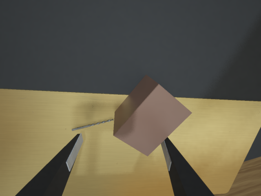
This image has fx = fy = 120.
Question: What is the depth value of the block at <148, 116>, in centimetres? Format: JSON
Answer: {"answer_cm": 11.3}

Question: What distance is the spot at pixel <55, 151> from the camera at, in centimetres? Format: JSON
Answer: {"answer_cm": 17.9}

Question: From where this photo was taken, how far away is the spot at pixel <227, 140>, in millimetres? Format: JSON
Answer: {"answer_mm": 202}

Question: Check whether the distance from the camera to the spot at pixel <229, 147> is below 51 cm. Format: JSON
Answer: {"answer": true}

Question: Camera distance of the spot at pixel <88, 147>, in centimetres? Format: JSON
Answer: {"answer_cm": 18.2}

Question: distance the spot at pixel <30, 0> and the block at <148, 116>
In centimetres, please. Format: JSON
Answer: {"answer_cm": 16.1}

